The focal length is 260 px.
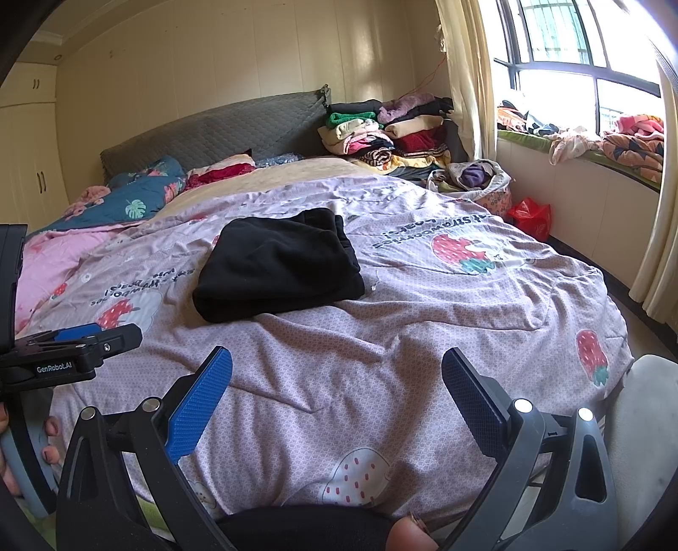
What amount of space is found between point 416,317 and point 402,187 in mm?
567

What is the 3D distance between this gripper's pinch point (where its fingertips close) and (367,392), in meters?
0.094

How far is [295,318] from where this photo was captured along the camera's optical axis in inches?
10.76

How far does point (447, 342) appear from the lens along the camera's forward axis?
211 millimetres

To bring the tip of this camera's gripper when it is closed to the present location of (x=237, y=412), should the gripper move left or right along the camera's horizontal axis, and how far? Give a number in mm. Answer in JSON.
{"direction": "left", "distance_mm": 86}

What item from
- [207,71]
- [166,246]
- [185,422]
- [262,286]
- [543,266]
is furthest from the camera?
[207,71]

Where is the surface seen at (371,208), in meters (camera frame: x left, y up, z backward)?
(-0.082, 0.163, -0.589)

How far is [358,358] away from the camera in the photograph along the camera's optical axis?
0.226 m

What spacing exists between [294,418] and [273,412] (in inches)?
0.74

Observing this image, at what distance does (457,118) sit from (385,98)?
0.973 m

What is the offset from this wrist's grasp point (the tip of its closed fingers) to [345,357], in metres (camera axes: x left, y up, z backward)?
(-0.006, -0.035, -0.100)

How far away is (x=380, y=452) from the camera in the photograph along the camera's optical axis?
163 millimetres

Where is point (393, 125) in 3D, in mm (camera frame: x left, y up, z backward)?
(-392, 1065, -1559)

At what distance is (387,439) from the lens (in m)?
0.170

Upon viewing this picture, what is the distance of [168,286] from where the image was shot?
1.225ft

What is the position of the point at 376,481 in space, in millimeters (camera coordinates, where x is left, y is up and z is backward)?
(-29, -148, -146)

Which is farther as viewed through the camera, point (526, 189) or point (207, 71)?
point (207, 71)

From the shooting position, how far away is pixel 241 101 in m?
1.803

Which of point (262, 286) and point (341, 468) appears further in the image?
point (262, 286)

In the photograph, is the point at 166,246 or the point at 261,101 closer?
the point at 166,246

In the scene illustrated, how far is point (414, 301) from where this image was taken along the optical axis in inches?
10.01

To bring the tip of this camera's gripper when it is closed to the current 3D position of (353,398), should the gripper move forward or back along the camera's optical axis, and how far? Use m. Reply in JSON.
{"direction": "forward", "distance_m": 0.067}

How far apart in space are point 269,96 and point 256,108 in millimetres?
283

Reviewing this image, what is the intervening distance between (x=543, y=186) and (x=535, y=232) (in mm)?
316

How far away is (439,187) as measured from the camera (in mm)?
1412

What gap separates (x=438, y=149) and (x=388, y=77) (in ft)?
3.751

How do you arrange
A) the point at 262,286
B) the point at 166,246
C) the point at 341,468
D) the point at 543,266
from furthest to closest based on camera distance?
the point at 166,246 > the point at 543,266 > the point at 262,286 > the point at 341,468
